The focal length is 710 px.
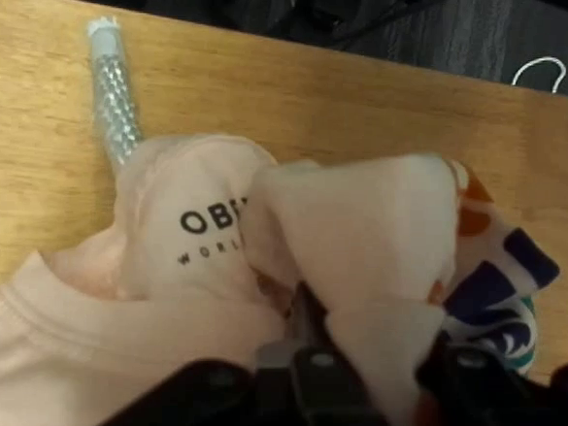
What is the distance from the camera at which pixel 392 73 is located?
33.7 centimetres

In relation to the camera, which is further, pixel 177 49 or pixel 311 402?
pixel 177 49

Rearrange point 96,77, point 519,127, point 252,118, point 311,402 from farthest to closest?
point 519,127, point 252,118, point 96,77, point 311,402

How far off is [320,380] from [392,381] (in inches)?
0.68

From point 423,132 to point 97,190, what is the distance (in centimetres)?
15.3

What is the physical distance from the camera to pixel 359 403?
0.353 feet

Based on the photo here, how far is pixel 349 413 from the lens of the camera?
0.103m

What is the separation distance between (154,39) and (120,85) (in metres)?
0.026

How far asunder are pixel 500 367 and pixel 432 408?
14 mm

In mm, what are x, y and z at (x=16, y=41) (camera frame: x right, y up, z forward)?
(-111, 71, 290)

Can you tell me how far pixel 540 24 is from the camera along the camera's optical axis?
4.491 feet

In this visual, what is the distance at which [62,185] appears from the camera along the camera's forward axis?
29.4 cm

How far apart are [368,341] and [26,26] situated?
0.223 m

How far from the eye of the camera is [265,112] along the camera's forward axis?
32.0 cm

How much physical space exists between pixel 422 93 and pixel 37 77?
0.573ft

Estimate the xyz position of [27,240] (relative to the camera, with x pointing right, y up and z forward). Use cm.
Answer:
(-10.7, -1.1, 29.0)

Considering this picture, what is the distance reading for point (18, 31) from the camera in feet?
0.953

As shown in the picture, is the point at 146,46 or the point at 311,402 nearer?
the point at 311,402

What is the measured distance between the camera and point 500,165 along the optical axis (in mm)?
352

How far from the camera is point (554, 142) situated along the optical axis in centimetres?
36.1

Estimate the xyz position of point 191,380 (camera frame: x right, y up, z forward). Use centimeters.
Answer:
(-1.5, -2.8, 11.7)

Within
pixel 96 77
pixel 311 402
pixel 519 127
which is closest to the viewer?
pixel 311 402
